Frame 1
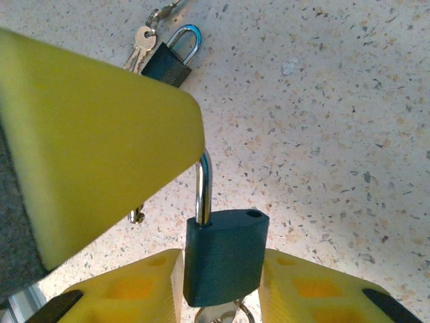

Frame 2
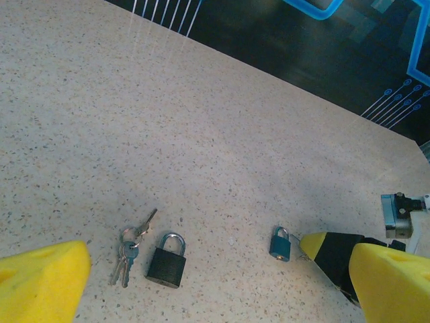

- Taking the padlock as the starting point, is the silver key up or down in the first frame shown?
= up
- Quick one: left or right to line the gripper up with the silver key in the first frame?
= left
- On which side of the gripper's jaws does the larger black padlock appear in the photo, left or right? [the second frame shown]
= left
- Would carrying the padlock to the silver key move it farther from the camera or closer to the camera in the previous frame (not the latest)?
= farther
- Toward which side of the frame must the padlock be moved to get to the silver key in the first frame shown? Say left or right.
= left
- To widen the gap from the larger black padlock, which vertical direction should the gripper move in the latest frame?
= up
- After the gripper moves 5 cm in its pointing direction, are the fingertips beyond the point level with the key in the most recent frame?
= nope
